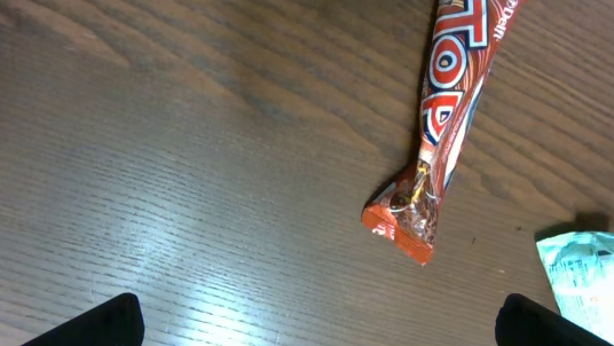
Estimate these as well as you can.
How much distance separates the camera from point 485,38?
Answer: It's about 212 millimetres away.
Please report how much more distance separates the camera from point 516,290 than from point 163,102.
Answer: My estimate is 62 millimetres.
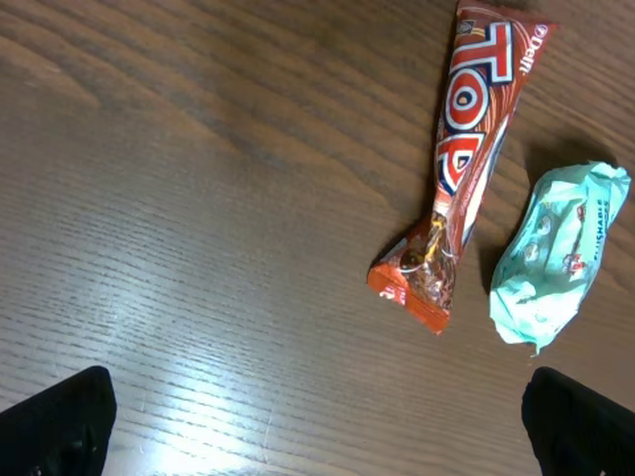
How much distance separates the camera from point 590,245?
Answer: It's about 237 millimetres away.
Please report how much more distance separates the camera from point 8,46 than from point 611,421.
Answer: My estimate is 135 millimetres.
